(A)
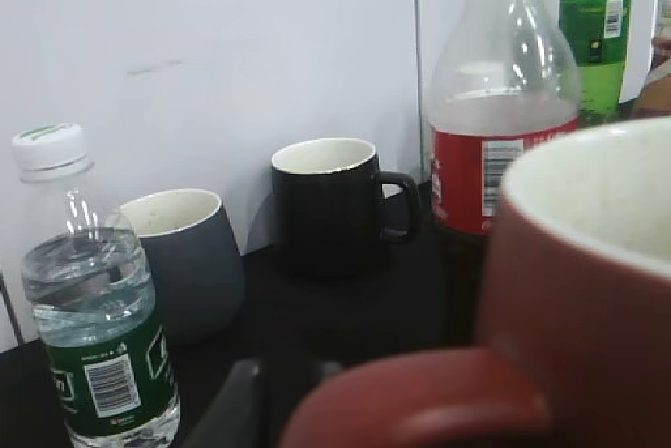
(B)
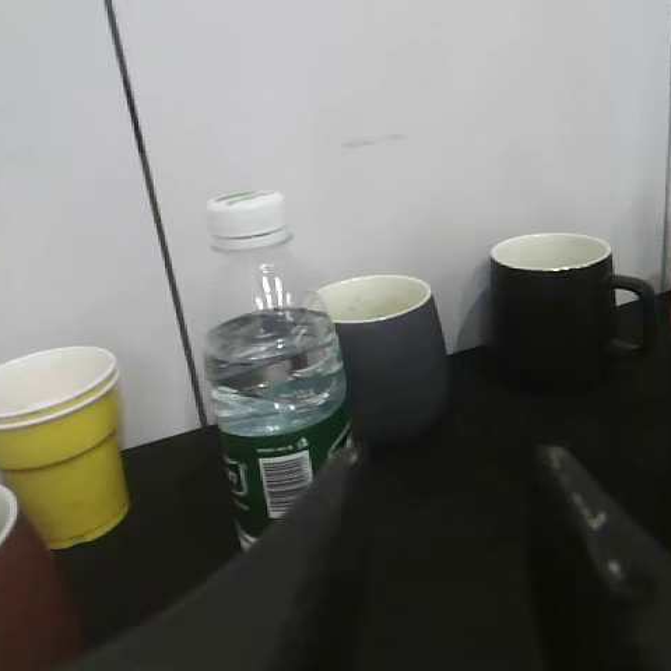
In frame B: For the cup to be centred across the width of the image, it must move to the left.
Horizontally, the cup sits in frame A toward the left.
